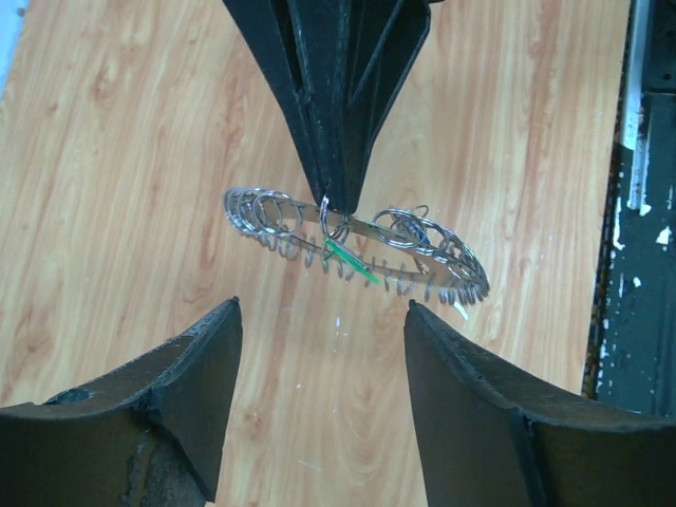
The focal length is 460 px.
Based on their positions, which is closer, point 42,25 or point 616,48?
point 616,48

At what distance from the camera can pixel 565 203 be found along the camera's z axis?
1.327 ft

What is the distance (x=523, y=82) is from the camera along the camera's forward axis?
431 mm

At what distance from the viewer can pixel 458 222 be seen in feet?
1.38

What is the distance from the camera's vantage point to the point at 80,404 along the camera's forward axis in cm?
6.8

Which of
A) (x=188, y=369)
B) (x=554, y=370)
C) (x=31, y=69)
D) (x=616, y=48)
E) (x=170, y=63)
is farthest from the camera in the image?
(x=31, y=69)

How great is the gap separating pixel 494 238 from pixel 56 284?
0.47 meters

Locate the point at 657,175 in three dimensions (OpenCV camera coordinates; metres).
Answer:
(0.272, -0.066, 0.392)

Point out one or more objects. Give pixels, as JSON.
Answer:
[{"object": "green key", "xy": [349, 260]}]

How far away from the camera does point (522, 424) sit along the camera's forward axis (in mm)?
64

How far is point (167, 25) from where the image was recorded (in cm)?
53.5

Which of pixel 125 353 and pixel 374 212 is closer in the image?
pixel 374 212

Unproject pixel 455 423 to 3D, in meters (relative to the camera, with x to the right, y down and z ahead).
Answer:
(0.024, 0.035, 0.093)

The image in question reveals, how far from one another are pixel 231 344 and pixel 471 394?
0.244ft

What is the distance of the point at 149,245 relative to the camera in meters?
0.49

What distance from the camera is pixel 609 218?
39.9cm

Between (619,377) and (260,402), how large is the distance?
0.31 meters

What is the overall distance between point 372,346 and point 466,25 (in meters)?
0.33
